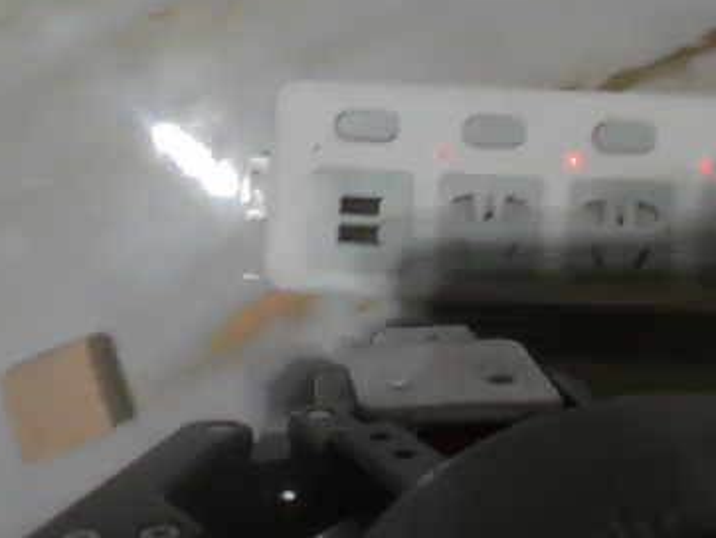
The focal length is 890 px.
> If the small tan wooden cube @ x=66, y=392 is to end up where the socket @ x=360, y=198 is now, must it go right or left in the camera view?
Right
> Which of the socket @ x=360, y=198 or the small tan wooden cube @ x=66, y=392 would a right-to-left scan of the image pass over second?
The small tan wooden cube
